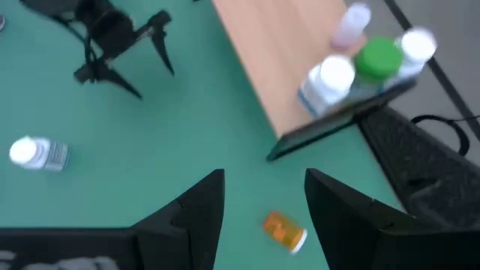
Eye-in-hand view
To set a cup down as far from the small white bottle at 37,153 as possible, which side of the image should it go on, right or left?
right
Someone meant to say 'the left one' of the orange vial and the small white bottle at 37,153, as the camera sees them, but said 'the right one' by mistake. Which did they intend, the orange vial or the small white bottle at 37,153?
the small white bottle
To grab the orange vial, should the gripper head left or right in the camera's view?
right
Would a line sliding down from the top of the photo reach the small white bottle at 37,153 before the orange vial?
yes
